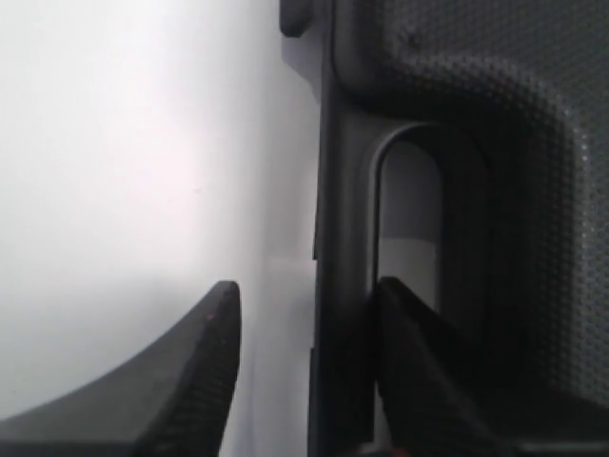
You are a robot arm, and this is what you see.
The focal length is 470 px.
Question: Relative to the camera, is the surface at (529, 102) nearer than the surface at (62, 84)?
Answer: Yes

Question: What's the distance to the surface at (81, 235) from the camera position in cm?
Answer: 14.4

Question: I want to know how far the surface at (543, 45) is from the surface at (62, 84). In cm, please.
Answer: 13.1

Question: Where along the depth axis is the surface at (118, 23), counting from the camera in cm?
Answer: 14.6

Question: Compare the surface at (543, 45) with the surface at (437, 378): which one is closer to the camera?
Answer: surface at (437, 378)

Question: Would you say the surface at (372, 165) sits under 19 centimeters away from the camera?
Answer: Yes

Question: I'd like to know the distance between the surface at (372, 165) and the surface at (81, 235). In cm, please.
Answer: 9.2

